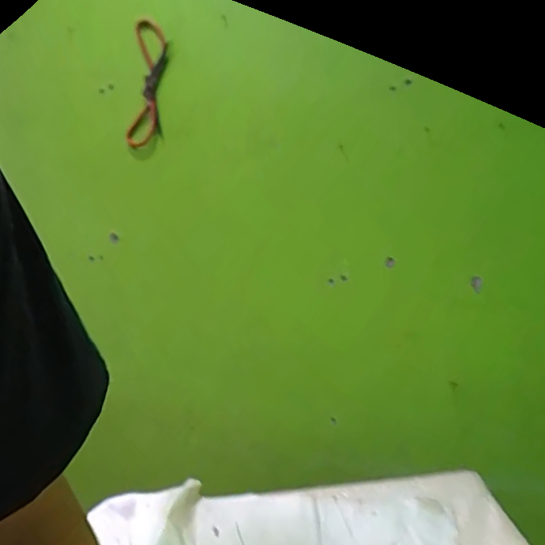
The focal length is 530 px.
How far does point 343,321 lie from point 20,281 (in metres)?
0.72

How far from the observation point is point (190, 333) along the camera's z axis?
1.16m

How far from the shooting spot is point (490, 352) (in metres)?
0.90

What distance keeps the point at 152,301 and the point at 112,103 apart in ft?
1.37

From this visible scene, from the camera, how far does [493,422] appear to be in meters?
1.04

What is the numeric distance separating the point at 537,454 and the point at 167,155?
3.037 ft

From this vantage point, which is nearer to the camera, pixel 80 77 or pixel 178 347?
pixel 80 77

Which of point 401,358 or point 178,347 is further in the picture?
point 178,347

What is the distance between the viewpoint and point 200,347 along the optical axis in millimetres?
1177

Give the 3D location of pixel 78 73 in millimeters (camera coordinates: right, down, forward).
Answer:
(-361, -370, 983)

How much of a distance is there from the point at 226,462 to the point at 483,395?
600 millimetres

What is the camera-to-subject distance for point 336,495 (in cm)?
82.3

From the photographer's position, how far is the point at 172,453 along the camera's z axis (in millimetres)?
1265

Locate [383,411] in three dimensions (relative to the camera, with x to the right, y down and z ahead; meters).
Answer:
(0.217, 0.271, 1.031)

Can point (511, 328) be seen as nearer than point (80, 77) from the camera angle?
Yes

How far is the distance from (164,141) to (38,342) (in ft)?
2.38

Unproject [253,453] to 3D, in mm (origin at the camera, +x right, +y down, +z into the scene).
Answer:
(-42, 415, 1208)

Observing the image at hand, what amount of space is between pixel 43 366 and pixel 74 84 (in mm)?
842

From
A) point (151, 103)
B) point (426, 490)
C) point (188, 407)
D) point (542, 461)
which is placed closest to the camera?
point (426, 490)

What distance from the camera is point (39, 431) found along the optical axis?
29.3 centimetres

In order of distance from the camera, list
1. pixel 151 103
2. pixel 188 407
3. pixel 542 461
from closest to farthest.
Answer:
pixel 151 103, pixel 542 461, pixel 188 407

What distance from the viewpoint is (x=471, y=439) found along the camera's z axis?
105.8cm

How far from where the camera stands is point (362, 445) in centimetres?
108.7
